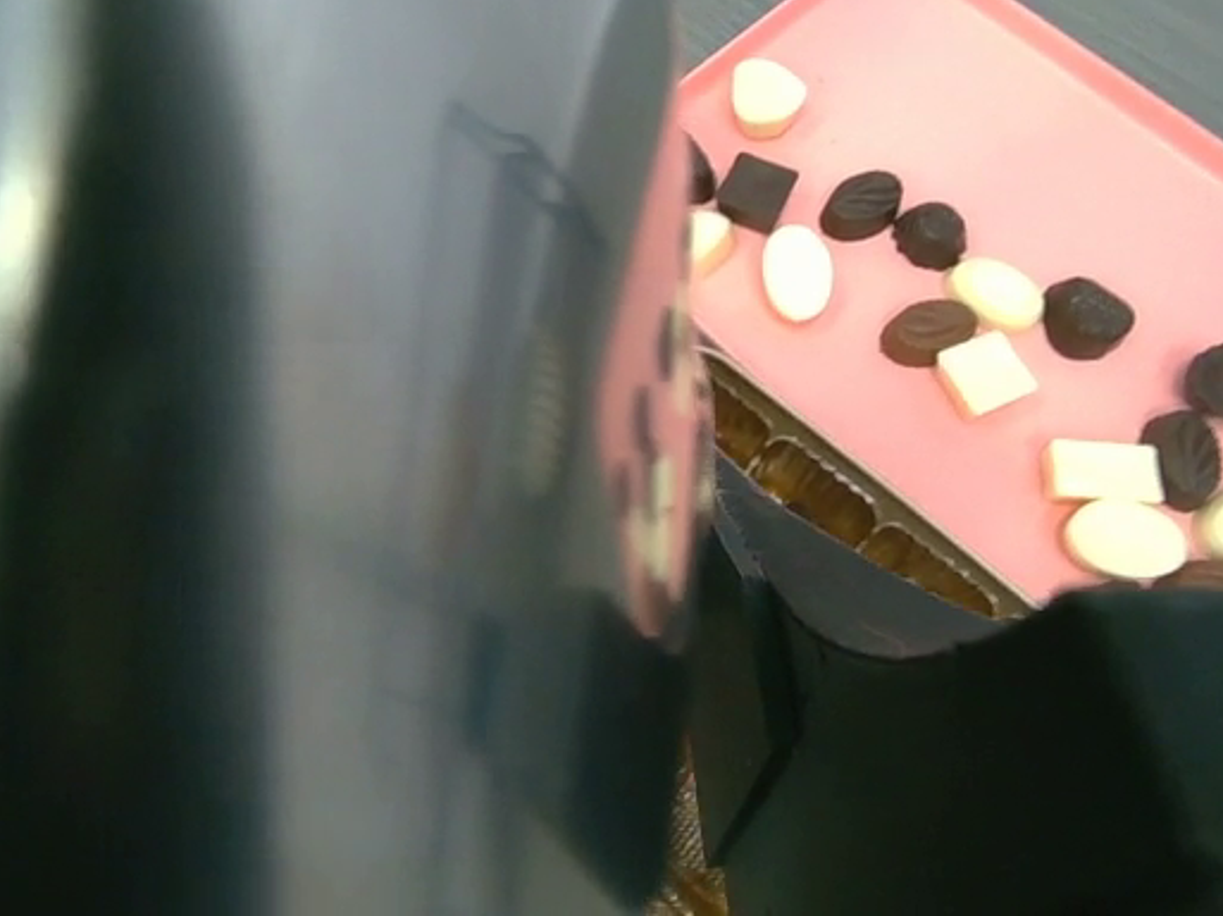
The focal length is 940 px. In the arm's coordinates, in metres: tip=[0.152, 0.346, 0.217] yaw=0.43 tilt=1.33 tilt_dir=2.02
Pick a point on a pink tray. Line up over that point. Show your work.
Pink tray: pixel (1073, 175)
Where the gripper would land: (602, 642)
Offset right in the image ≈ 0.202 m
Offset up in the image ≈ 0.189 m
Image right, in the arm's axes = (cos(yaw), sin(yaw)) = (cos(0.43), sin(0.43)) = (0.909, 0.417)
Image up, in the arm's axes = (-sin(yaw), cos(yaw)) = (-0.417, 0.909)
Move = offset right × image right + offset up × image up = 0.202 × (0.909, 0.417) + 0.189 × (-0.417, 0.909) = (0.105, 0.256) m
New position = tip + move = (0.152, 0.346) + (0.105, 0.256) = (0.257, 0.602) m
Length of the move = √(0.105² + 0.256²) = 0.277 m
Lined up before the move (within 0.02 m)? 0.277 ≥ 0.02, so no
